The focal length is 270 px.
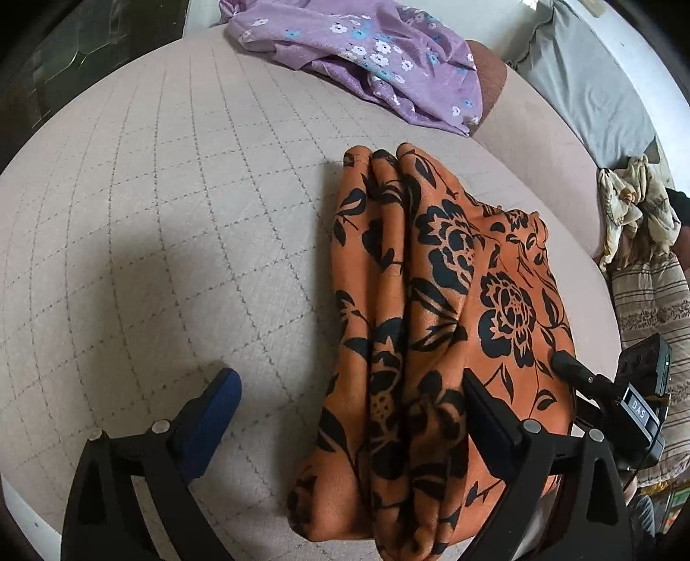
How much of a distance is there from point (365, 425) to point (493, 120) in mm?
612

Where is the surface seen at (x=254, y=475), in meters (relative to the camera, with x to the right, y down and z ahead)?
(-0.042, 0.083, 0.098)

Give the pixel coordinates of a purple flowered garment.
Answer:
[366, 56]

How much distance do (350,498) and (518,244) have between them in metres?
0.243

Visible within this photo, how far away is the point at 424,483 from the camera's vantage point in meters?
0.079

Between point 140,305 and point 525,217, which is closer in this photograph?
point 140,305

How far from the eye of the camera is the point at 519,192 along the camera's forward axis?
41.3 centimetres

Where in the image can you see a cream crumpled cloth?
(634,207)

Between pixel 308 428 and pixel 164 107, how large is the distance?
296mm

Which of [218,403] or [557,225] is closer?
[218,403]

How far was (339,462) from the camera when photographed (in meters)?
0.093

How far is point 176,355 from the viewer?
0.350 feet

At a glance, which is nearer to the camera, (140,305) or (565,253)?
(140,305)

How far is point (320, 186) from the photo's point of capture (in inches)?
7.36

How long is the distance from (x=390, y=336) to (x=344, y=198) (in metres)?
0.090

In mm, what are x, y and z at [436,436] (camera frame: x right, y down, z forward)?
(35, 52, 86)

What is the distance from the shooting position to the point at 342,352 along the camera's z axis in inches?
4.64

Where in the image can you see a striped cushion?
[651, 302]

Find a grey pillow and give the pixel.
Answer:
(594,86)

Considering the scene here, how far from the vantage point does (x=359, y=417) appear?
105mm

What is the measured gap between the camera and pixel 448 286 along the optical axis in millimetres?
118
